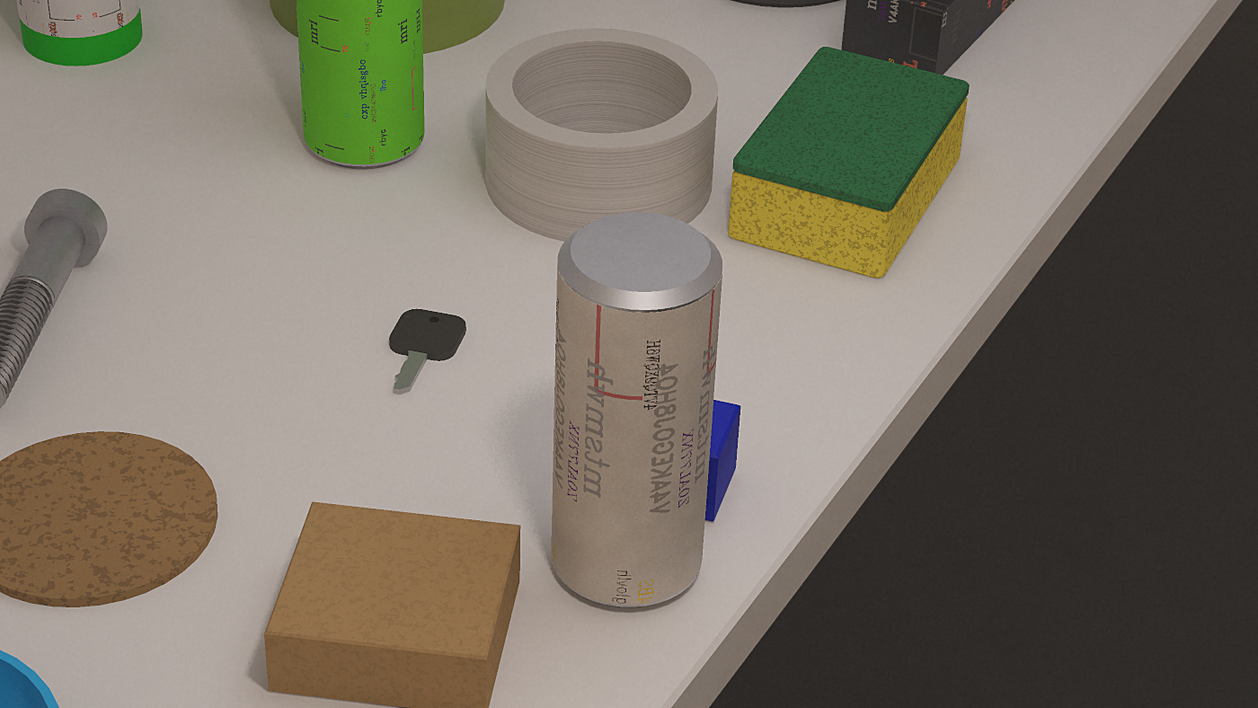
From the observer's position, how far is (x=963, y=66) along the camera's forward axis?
3.736ft

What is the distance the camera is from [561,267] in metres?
0.767

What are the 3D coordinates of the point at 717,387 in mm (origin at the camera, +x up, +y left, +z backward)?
(-13, -34, -934)

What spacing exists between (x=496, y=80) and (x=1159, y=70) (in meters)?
0.332

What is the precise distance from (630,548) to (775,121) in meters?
0.270

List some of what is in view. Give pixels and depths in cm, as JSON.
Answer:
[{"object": "coaster", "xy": [100, 517], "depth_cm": 85.4}, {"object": "can", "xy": [633, 406], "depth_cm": 77.4}]

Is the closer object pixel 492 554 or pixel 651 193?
pixel 492 554

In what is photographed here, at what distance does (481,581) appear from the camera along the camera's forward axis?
0.801m

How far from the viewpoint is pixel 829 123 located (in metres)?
1.017

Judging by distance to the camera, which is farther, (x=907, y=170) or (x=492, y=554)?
(x=907, y=170)

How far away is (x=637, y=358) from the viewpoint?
2.502 ft

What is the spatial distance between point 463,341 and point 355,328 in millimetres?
44

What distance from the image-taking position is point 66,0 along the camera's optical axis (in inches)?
42.88

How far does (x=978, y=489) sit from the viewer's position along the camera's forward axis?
7.698 feet

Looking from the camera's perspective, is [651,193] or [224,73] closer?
[651,193]

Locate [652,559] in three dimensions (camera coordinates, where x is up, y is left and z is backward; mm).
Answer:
(-69, -8, -816)

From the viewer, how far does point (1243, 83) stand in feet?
9.813

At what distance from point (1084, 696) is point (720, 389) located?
127.9 centimetres
